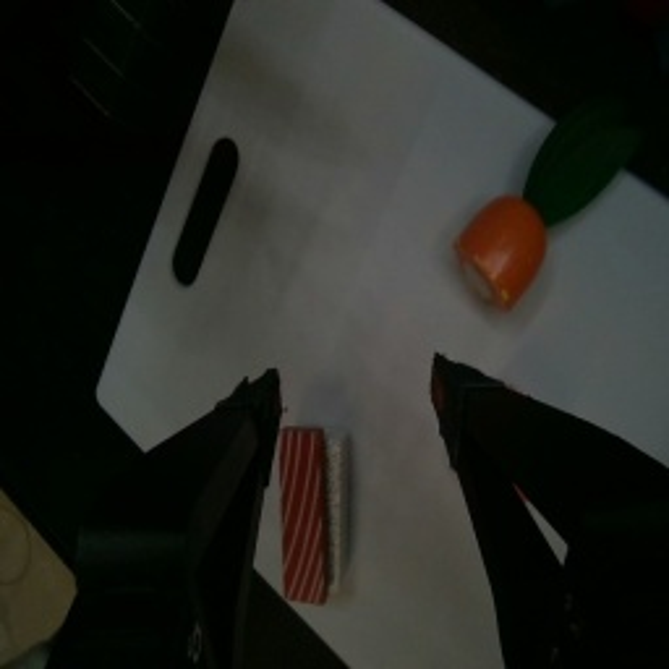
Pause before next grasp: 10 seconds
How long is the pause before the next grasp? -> 10 seconds
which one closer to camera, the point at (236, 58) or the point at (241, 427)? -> point at (241, 427)
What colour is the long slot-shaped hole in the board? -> Black
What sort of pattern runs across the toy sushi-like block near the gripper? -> Pale diagonal stripes on red
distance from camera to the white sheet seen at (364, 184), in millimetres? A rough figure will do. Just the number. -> 246
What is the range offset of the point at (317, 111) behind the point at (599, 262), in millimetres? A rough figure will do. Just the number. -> 42
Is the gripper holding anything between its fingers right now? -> No, it doesn't appear to be holding anything
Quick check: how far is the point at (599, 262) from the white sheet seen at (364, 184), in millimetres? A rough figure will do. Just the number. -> 131
